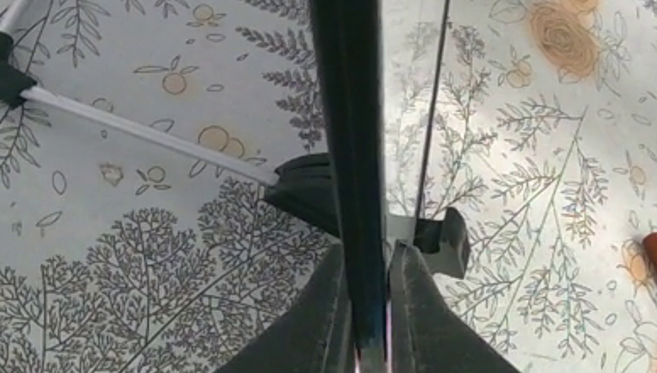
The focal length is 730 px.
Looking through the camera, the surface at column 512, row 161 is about 30.9 cm away.
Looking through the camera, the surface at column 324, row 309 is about 10.8 cm away.
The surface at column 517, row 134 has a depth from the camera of 31.7 cm.
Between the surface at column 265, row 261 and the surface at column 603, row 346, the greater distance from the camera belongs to the surface at column 603, row 346.
